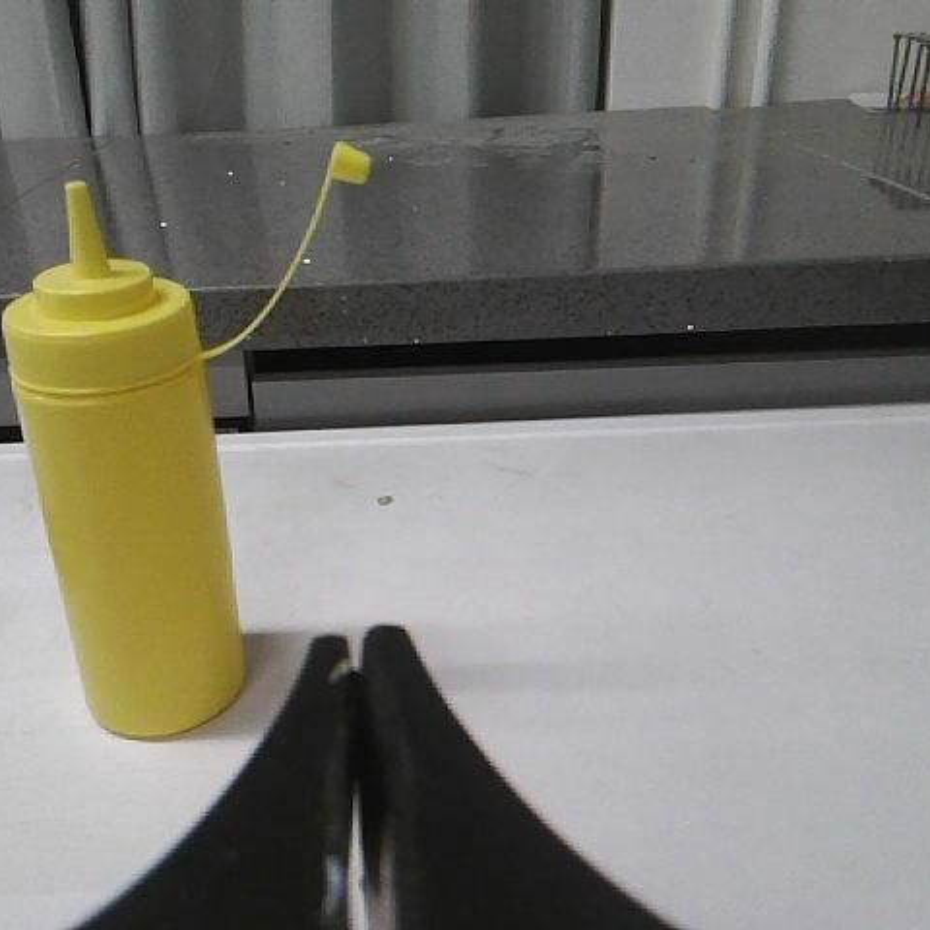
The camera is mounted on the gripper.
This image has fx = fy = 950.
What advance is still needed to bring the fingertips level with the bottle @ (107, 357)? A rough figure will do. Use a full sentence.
Along the gripper's pointing direction, the bottle @ (107, 357) lies ahead of the fingertips by 7 in.

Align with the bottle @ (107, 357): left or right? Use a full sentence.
To reach the bottle @ (107, 357), the hand has to go left.

